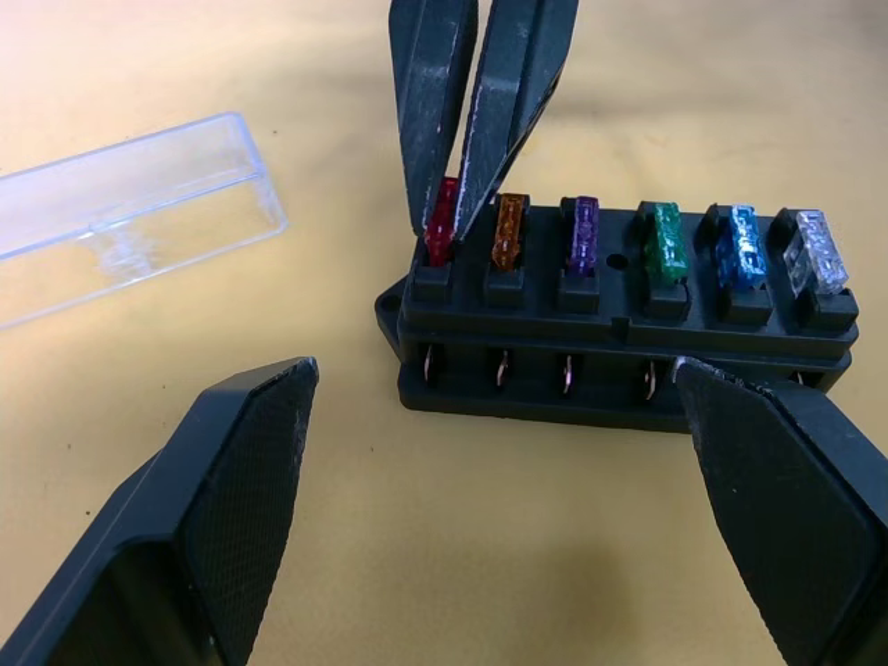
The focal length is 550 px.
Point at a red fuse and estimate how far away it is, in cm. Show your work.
Pixel: (439, 232)
Edge pixels: (437, 267), (443, 180)
Size in pixels = √((443 - 437)² + (267 - 180)²) = 87 px
Actual size ≈ 2.1 cm
Distance from the camera = focal length × actual size / size in pixels = 550 × 2.1 / 87 = 13.3 cm
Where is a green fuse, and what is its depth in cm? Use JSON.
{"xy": [663, 249], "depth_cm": 12.0}
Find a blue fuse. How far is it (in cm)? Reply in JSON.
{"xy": [741, 264], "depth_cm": 11.6}
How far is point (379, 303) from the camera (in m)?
0.146
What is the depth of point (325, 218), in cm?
17.4
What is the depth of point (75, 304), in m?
0.157
